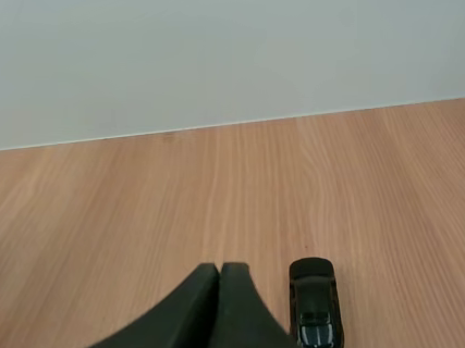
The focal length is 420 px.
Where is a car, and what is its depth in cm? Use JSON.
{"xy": [316, 318], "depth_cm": 22.4}
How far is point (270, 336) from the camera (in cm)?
7.4
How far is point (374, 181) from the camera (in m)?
0.34
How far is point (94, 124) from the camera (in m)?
0.44
